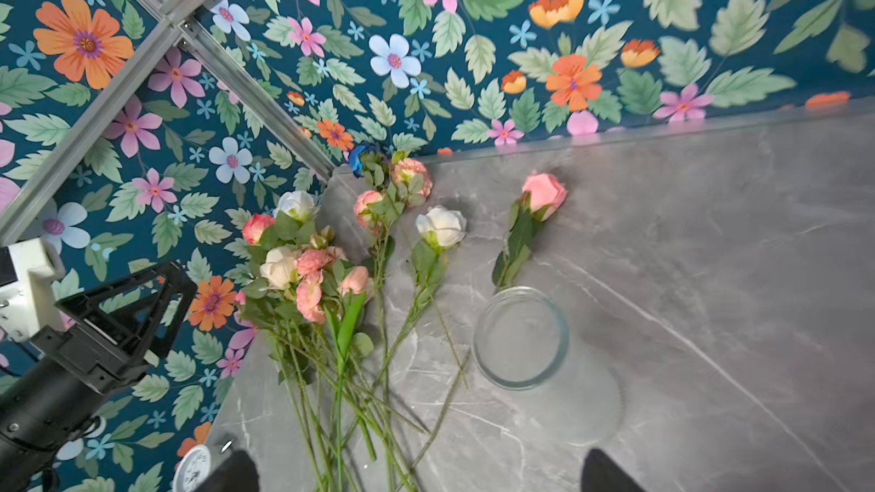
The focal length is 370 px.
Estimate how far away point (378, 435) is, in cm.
48.6
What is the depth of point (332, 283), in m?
0.60
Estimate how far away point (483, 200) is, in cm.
58.9
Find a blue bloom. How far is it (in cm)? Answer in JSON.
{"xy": [603, 9], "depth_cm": 40.9}
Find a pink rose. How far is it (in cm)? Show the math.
Location: (545, 189)
Edge pixels: (527, 178), (558, 208)
Size in pixels = √((558 - 527)² + (208 - 178)²) = 43 px
True size ≈ 5.5 cm
Depth = focal length · true size / size in pixels = 370 · 5.5 / 43 = 47.3 cm
